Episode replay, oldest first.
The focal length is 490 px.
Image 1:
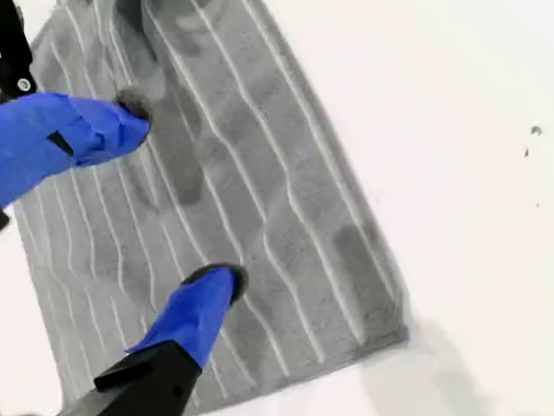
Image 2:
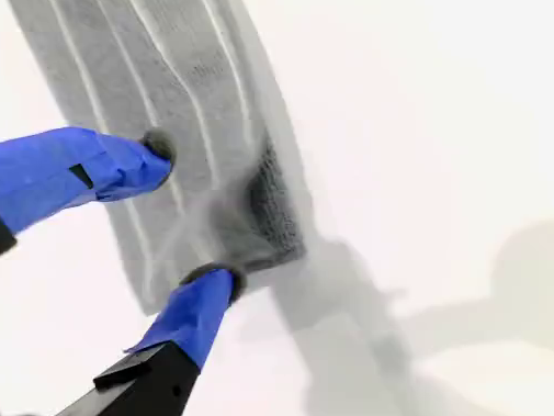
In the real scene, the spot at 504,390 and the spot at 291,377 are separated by 3.3 in, point to point.
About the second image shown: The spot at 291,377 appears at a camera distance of 8.3 in.
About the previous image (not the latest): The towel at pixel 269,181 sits 10.4 in from the camera.
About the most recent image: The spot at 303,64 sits 7.5 in from the camera.
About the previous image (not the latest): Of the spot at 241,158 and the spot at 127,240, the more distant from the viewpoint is the spot at 127,240.
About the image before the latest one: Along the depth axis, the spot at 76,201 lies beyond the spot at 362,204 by 5.4 in.
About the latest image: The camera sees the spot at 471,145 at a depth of 6.9 in.
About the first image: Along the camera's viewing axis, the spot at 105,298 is 13.9 in out.
